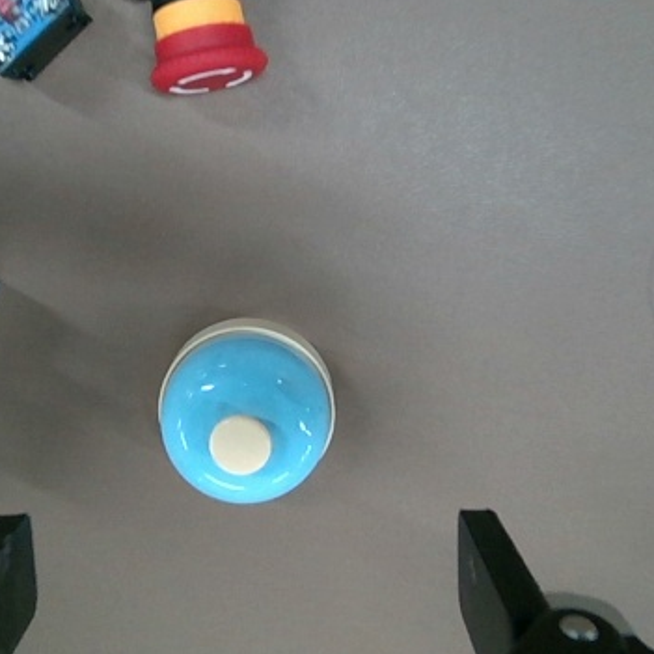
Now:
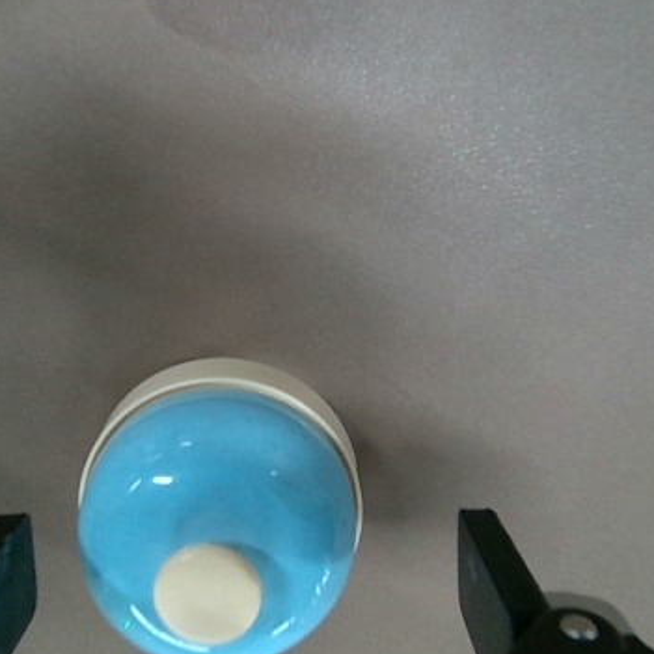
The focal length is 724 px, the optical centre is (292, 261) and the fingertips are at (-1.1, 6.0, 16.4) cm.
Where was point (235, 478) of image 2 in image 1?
[255, 382]
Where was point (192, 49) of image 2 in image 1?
[218, 129]
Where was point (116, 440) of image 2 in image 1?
[180, 367]
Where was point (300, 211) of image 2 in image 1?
[287, 224]
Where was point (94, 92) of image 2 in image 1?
[160, 157]
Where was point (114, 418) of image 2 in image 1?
[178, 356]
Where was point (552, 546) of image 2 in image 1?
[463, 437]
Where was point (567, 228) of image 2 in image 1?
[455, 226]
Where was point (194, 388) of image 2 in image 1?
[227, 334]
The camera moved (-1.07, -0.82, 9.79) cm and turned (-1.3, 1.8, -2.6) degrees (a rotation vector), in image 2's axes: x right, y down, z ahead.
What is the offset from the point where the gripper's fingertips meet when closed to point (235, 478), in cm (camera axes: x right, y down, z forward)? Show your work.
Match in image 1: (255, 382)
Lens distortion: small
With the camera's turn undone = (255, 382) rotated by (1.3, -1.8, 2.6) degrees = (227, 363)
Disparity in y = 363 - 478 = -115 px
Pixels from centre = 363 - 261 = 102 px
Depth = (focal length * move down - pixels from centre * move ahead) / disparity = (724 * (-0.82) - 102 * 9.79) / (-115) = (-593.68 - 998.58) / (-115) = -1592.26 / (-115) = 13.8 cm
Right of the camera = (x - centre x) * depth / focal length = (235 - 292) * 13.8 / 724 = -1.1 cm
Down from the camera = (y - centre y) * depth / focal length = (478 - 261) * 13.8 / 724 = 4.1 cm
Offset = (right, down, depth) - fingertips = (-1.1, 4.1, 13.8) - (-1.1, 6.0, 16.4) = (0.0, -1.9, -2.6) cm
Between the fingers? no
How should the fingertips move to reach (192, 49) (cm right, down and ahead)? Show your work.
Match in image 1: (218, 129)
Lens distortion: small
With the camera's turn undone = (218, 129) rotated by (1.3, -1.8, 2.6) degrees = (201, 108)
Disparity in y = 108 - 49 = 59 px
Pixels from centre = 108 - 261 = -153 px
Depth = (focal length * move down - pixels from centre * move ahead) / disparity = (724 * (-0.82) - (-153) * 9.79) / 59 = (-593.68 - (-1497.87)) / 59 = 904.19 / 59 = 15.3 cm
Right of the camera = (x - centre x) * depth / focal length = (192 - 292) * 15.3 / 724 = -2.1 cm
Down from the camera = (y - centre y) * depth / focal length = (49 - 261) * 15.3 / 724 = -4.5 cm
Offset = (right, down, depth) - fingertips = (-2.1, -4.5, 15.3) - (-1.1, 6.0, 16.4) = (-1.0, -10.5, -1.1) cm
Between the fingers? no
